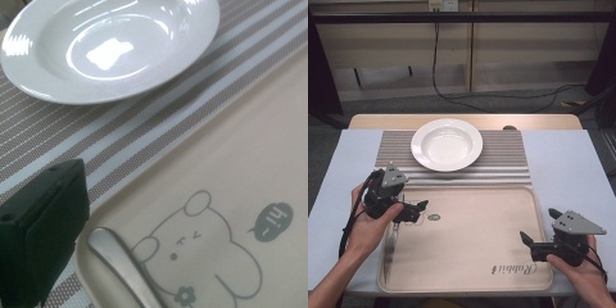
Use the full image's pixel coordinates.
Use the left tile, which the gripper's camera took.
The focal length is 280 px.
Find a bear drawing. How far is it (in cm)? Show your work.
Location: (189, 256)
Edge pixels: (157, 291), (233, 238)
Size in the image = √((233 − 157)² + (291 − 238)²) = 93 px
Physical size ≈ 5.7 cm
Depth = focal length × physical size / size in the image = 280 × 5.7 / 93 = 17.2 cm
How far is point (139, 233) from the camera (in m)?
0.19
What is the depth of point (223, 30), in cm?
29.2
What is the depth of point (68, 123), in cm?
24.7
